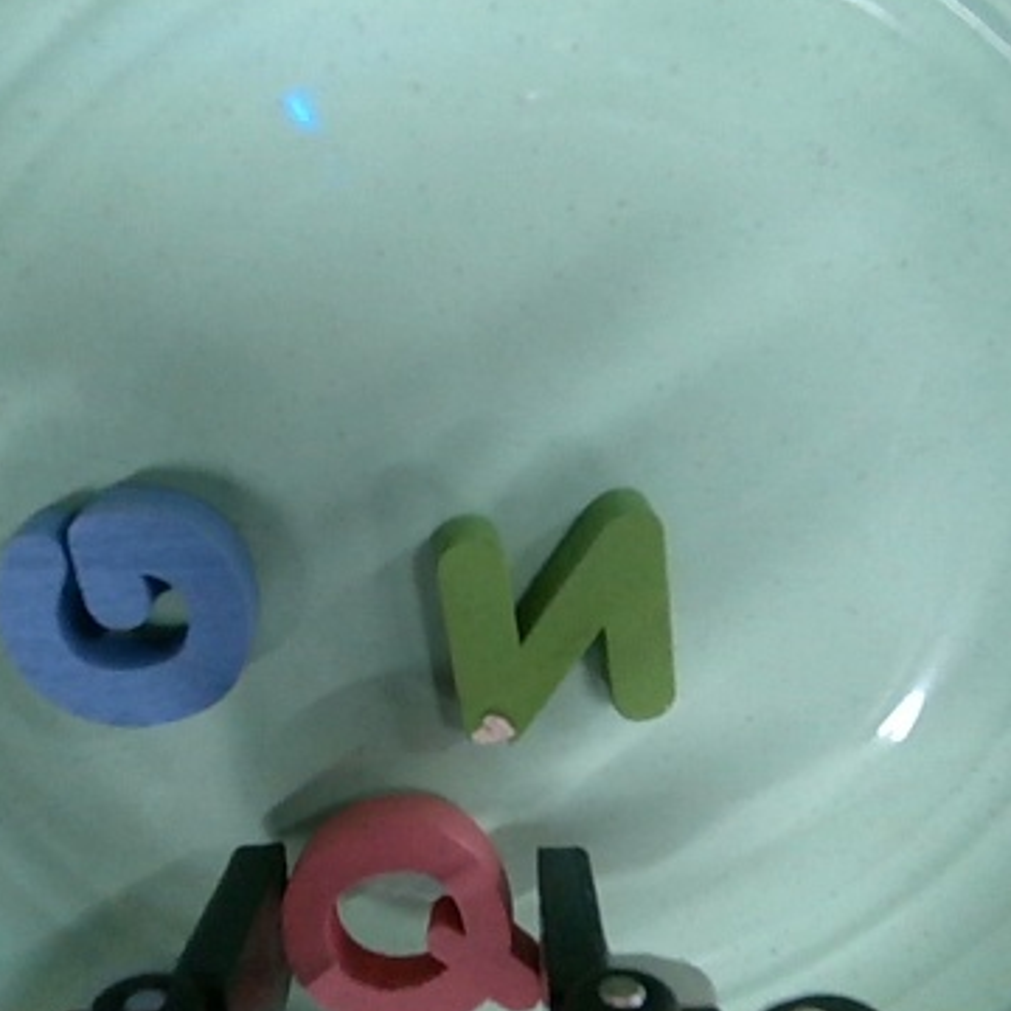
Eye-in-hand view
Would you need to subtract from the blue letter's x-coordinate to reach the centre's x?
no
Sliding the pale green plate at x=700, y=164 straight sideways out of the frame, which way is the longer trip, right or left?
left
Would turning the camera left reduce the error in centring the blue letter?
yes
